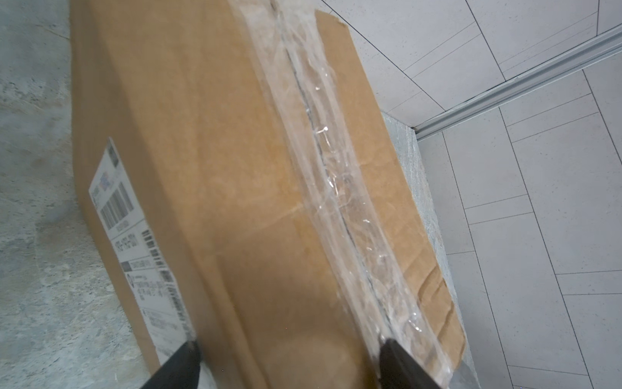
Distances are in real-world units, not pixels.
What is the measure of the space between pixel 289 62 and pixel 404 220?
0.313ft

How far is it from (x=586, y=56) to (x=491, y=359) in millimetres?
612

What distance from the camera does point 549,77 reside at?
0.580 meters

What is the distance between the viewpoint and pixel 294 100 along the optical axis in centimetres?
10.7

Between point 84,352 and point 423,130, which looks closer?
point 84,352

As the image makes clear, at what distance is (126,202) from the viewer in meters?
0.089

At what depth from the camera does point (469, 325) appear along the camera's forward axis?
0.650 metres

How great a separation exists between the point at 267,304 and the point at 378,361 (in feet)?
0.165

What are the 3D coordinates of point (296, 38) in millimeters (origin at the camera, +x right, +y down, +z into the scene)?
(-8, -67, 121)

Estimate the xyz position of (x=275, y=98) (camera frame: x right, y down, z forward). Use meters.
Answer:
(-0.015, -0.035, 0.101)

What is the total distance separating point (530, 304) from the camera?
1.907 ft

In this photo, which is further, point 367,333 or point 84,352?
point 84,352

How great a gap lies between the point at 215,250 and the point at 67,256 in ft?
0.507

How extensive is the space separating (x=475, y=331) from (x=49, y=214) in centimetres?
80.3

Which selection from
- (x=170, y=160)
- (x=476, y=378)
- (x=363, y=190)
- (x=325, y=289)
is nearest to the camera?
(x=170, y=160)

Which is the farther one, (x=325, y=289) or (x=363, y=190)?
(x=363, y=190)

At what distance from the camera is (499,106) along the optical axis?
64.9 centimetres

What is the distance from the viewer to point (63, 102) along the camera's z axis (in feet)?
0.566

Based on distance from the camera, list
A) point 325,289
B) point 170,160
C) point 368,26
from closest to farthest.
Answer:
point 170,160, point 325,289, point 368,26

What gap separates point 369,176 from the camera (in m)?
0.132

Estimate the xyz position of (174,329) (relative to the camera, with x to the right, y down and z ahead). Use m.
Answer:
(-0.054, 0.050, 0.094)

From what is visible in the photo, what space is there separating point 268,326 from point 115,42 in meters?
0.089

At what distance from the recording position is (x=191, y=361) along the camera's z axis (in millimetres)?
77
